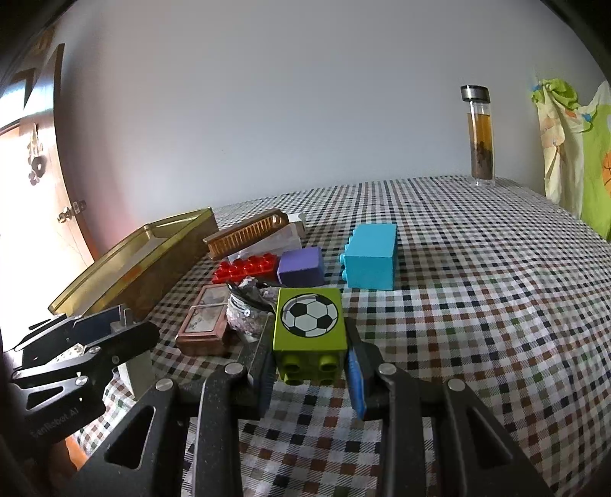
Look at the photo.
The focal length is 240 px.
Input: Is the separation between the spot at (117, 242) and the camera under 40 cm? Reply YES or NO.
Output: NO
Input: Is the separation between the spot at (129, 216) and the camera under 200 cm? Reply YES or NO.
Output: YES
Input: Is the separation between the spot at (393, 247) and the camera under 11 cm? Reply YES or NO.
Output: NO
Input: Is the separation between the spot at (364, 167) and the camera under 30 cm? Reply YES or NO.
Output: NO
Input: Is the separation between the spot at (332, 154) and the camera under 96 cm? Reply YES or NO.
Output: YES
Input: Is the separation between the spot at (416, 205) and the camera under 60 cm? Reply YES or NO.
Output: YES
